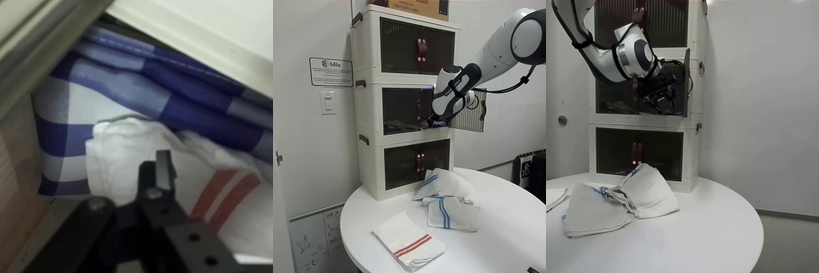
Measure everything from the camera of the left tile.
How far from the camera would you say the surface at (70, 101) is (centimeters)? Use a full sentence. The estimated depth of the surface at (70, 101) from the camera is 19.0 cm.
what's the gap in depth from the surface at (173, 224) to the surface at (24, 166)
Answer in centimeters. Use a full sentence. Taking the surface at (173, 224) as the reference, the surface at (24, 166) is farther away by 17.5 cm.
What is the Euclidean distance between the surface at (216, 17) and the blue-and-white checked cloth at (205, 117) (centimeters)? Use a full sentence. Between the surface at (216, 17) and the blue-and-white checked cloth at (205, 117), the distance is 4.4 cm.
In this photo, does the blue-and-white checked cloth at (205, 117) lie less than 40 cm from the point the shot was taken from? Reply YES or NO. YES
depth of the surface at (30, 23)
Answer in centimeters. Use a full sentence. The distance from the camera to the surface at (30, 23) is 13.3 cm.
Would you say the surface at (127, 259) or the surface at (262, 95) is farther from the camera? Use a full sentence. Of the surface at (127, 259) and the surface at (262, 95), the camera is farther from the surface at (262, 95).
